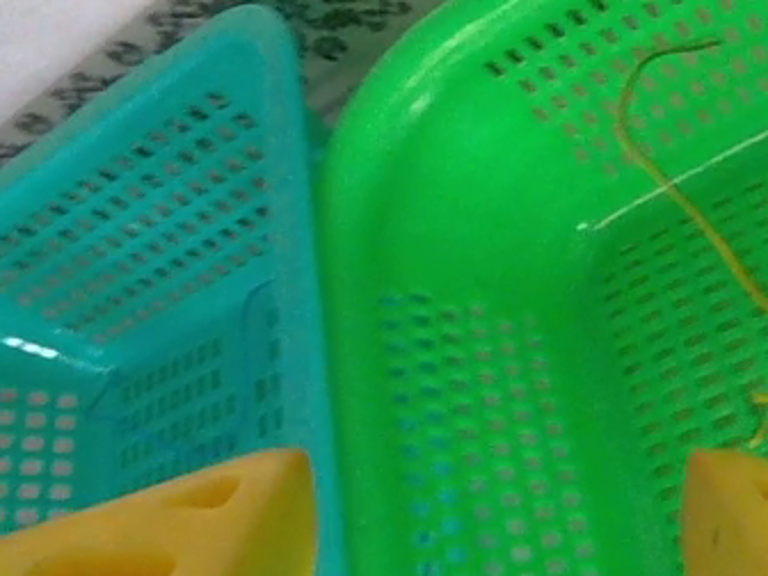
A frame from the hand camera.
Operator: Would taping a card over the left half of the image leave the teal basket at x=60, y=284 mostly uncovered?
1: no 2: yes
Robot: 1
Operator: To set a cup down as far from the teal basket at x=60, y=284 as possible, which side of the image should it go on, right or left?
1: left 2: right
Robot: 2
